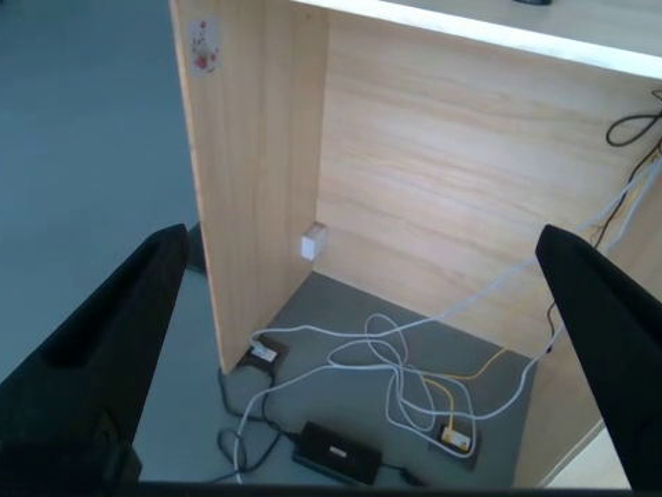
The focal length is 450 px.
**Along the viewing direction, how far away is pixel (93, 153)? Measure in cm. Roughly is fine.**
185 cm

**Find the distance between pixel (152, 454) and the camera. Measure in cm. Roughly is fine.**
106 cm

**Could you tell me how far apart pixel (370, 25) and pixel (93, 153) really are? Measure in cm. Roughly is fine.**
137 cm

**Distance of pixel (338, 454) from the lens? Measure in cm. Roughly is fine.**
103 cm

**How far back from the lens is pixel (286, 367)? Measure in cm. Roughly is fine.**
122 cm

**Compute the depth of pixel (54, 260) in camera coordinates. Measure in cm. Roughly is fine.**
148 cm

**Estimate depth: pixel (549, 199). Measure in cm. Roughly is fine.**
101 cm

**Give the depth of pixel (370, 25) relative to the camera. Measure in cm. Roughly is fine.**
96 cm

